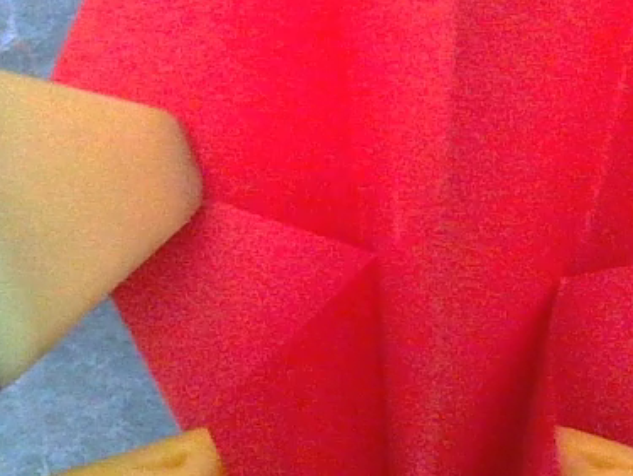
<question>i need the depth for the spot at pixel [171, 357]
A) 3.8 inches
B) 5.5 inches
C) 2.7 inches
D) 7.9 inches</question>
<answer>A</answer>
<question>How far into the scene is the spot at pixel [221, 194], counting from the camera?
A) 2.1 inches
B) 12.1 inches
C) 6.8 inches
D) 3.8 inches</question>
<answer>D</answer>
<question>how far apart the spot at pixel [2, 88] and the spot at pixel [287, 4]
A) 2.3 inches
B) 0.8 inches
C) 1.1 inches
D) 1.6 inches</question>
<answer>D</answer>
